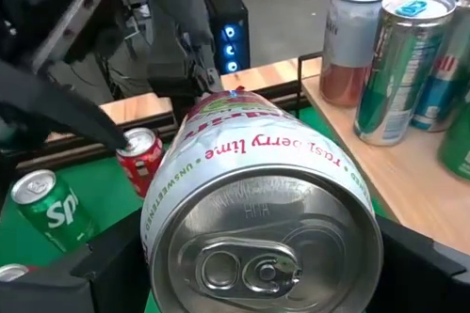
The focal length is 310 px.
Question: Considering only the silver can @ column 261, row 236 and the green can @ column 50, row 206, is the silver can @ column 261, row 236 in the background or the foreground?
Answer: The foreground.

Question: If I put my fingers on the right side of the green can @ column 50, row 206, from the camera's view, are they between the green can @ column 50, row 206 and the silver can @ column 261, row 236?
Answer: Yes.

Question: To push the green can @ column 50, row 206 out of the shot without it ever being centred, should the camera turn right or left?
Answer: Right.

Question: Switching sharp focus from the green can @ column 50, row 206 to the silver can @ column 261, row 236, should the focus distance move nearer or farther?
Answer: Nearer.

